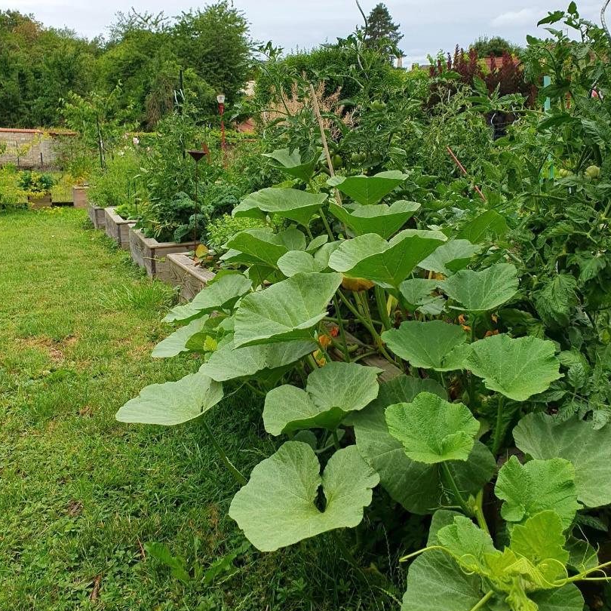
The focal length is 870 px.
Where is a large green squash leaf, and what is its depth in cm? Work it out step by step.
Pixel: (296, 495)
Edge pixels: (231, 517), (375, 473)
Size in the image = √((375 - 231)² + (517 - 473)²) = 151 px
Real size ≈ 31.0 cm
Depth = focal length × real size / size in the image = 870 × 31.0 / 151 = 178.6 cm
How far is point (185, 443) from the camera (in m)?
2.309
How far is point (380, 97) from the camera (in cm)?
244.0
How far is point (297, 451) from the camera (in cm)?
185.6
